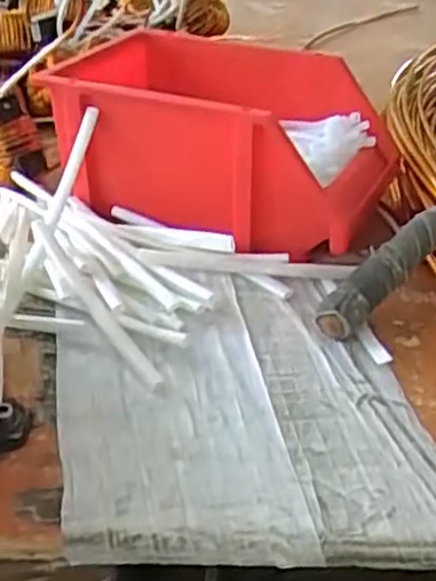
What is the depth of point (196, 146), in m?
0.549
